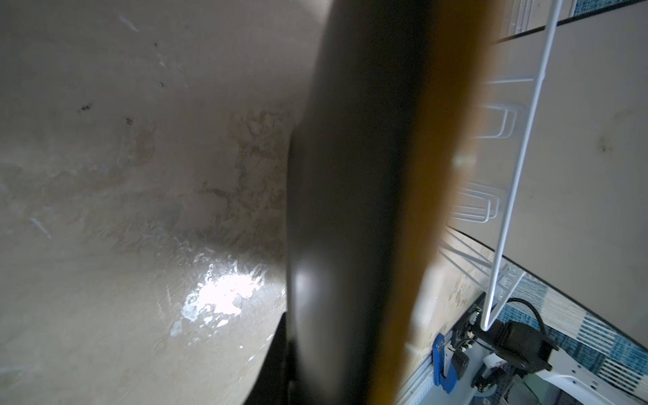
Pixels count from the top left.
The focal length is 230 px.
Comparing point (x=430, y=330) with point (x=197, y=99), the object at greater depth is point (x=430, y=330).
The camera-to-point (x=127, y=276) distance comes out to 13.6 centimetres.
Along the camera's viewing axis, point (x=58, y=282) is 11.9 centimetres out.
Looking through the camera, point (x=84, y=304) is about 12.8 centimetres away.
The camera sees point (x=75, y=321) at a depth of 12.7 centimetres.
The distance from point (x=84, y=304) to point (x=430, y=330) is 53.7 centimetres.
